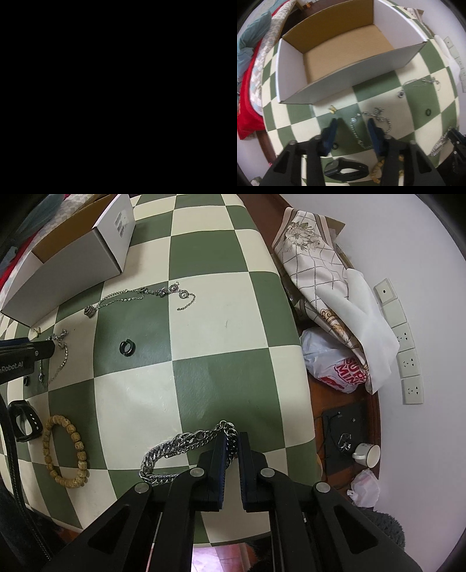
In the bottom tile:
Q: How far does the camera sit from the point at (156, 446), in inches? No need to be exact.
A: about 5 in
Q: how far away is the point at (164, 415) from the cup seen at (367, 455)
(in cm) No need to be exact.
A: about 70 cm
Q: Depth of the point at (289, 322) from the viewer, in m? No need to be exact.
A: about 0.14 m
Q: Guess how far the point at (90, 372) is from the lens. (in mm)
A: about 123 mm
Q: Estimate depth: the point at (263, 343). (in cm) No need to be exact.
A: about 14 cm
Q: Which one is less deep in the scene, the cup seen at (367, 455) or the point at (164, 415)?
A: the point at (164, 415)
